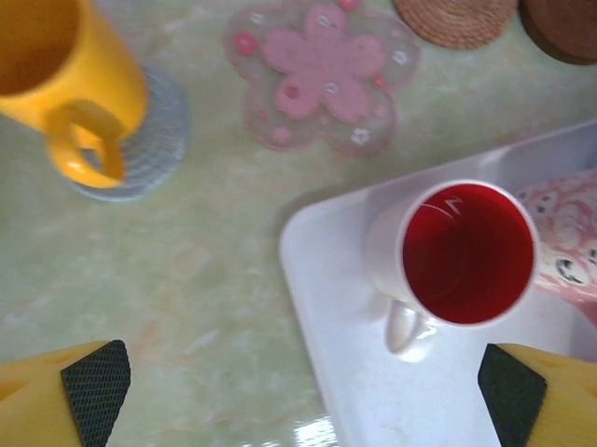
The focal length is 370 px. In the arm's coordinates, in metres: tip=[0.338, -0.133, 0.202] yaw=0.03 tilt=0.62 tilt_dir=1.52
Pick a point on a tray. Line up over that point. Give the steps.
Tray: at (354, 391)
Where the gripper would land: (289, 289)
Gap right in the picture ≈ 0.050 m
Gap up in the picture ≈ -0.077 m
Picture right, in the arm's axes = (cos(yaw), sin(yaw)) = (cos(0.03), sin(0.03)) = (1.000, 0.030)
Picture up, in the arm's axes = (-sin(yaw), cos(yaw)) = (-0.030, 1.000)
Move = gap right · picture right + gap up · picture up = 0.050 · (1.000, 0.030) + (-0.077) · (-0.030, 1.000) = (0.052, -0.075) m
Goal = tip + move = (0.338, -0.133) + (0.052, -0.075) = (0.390, -0.208) m
Length of the move = √(0.052² + (-0.075)²) = 0.091 m
Lined up already (within 0.02 m)? 0.091 ≥ 0.02, so no
